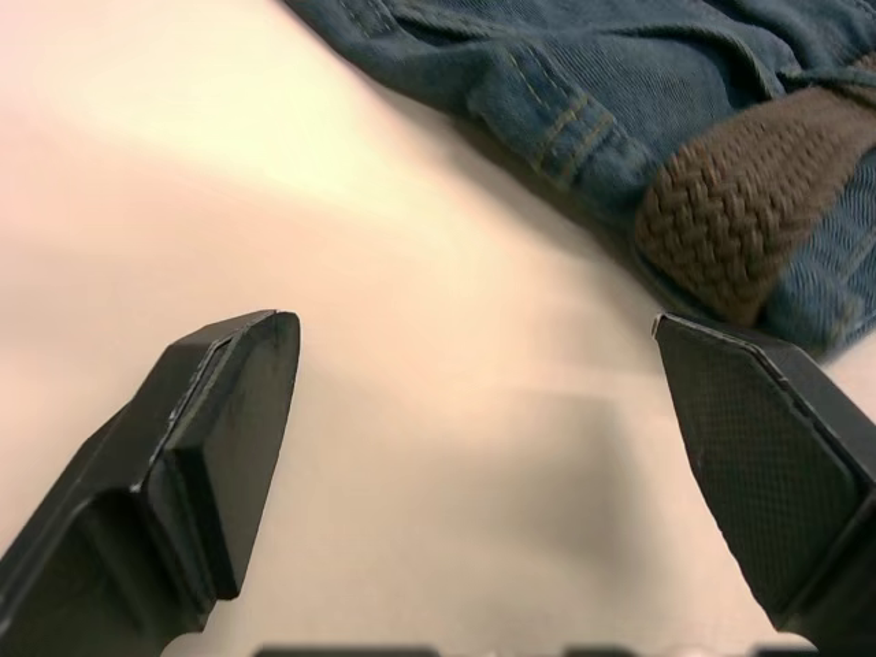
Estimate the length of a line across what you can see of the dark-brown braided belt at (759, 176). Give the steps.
Actual size: about 3.2 cm
Opposite edges: (700, 135), (821, 219)
Apparent size = sqrt((821 - 700)^2 + (219 - 135)^2) = 147 px
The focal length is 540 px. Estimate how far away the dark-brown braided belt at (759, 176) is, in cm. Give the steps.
Distance from the camera = focal length * actual size / apparent size = 540 * 3.2 / 147 = 11.8 cm
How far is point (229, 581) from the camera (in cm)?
6.7
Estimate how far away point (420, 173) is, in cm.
14.6
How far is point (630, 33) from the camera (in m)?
0.147
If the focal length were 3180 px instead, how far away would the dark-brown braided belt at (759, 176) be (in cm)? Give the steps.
Distance from the camera = focal length * actual size / apparent size = 3180 * 3.2 / 147 = 69.2 cm
